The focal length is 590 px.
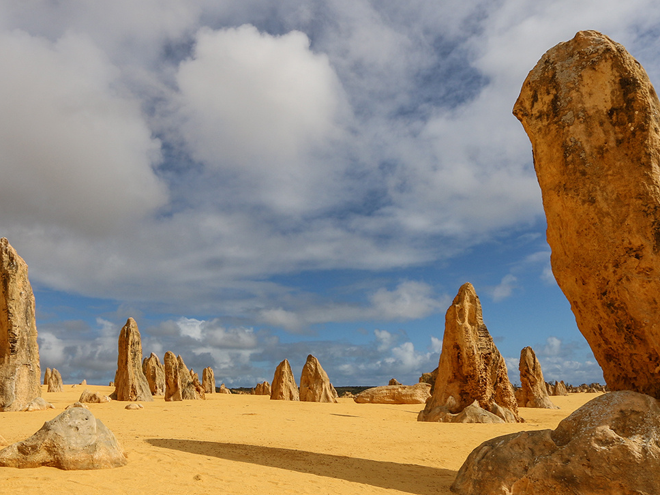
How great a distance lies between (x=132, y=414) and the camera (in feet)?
60.2

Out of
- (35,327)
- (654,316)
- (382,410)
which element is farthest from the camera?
(382,410)

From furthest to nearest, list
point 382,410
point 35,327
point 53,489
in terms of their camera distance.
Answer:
point 382,410 > point 35,327 > point 53,489

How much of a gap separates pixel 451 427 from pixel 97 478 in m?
10.8

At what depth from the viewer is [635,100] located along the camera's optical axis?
8445mm

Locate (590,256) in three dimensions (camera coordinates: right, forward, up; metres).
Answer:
(3.67, 8.85, -0.10)

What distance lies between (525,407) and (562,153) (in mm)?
20318

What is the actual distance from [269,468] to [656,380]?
554cm

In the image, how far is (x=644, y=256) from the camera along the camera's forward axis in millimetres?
8281

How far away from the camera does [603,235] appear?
28.3 feet

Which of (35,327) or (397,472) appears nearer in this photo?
(397,472)

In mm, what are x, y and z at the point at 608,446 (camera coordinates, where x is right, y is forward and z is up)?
(3195, 7375, -2291)

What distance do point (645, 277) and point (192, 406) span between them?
19.6 m

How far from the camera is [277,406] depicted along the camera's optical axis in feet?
84.4

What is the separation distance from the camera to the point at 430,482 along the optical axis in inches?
353

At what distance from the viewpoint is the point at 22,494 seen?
21.9 feet

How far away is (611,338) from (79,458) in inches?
301

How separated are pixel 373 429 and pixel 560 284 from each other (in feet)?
25.9

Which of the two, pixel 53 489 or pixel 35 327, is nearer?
pixel 53 489

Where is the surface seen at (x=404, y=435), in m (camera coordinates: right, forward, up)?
(1.70, 14.60, -4.41)

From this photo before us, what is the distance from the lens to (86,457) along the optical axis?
8.11 metres

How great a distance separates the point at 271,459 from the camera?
10023 millimetres
